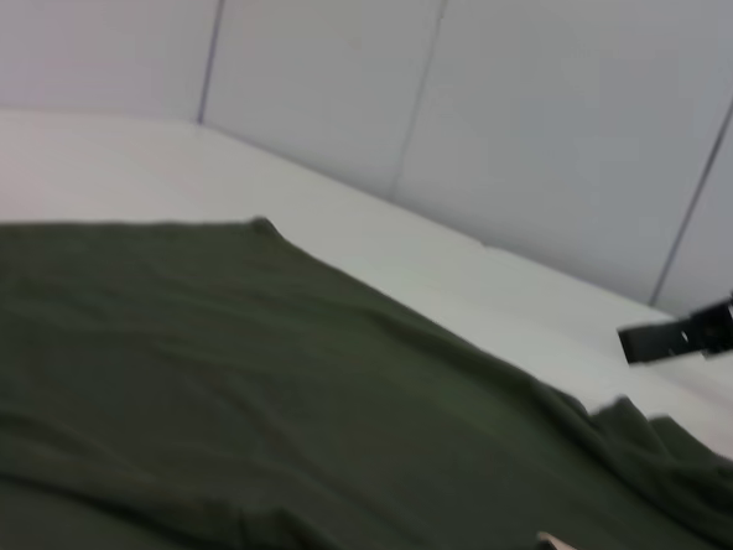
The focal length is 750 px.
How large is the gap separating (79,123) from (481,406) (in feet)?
2.573

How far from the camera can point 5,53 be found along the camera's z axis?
0.999 m

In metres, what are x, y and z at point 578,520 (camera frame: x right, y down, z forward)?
(0.114, 0.132, 0.408)

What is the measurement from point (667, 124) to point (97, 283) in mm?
673

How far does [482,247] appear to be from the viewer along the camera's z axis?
0.973 meters

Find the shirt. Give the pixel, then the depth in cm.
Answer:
(213, 374), 46.3 cm

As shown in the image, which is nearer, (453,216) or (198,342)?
(198,342)

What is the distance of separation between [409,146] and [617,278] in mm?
344

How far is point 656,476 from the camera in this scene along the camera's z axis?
0.445m

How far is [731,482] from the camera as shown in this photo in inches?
16.60

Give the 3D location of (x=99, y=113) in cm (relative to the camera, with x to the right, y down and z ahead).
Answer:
(-40.3, -24.4, 114.4)

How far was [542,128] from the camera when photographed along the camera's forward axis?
979 millimetres

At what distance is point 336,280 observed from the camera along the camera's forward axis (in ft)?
2.251

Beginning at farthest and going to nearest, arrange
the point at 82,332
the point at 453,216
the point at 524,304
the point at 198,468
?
1. the point at 453,216
2. the point at 524,304
3. the point at 82,332
4. the point at 198,468

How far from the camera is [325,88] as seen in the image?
115.7 centimetres

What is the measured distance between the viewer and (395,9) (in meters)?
1.076

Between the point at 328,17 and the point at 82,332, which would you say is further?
the point at 328,17
